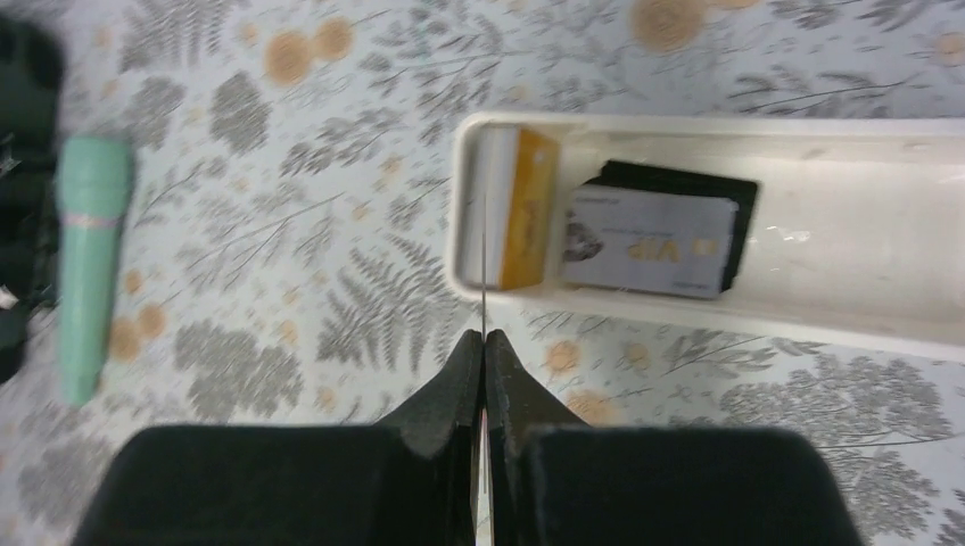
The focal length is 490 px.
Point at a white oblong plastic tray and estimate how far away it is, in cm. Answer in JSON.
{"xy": [852, 266], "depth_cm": 25.7}
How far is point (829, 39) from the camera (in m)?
0.257
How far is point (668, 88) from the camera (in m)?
0.283
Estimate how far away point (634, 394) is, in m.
0.302
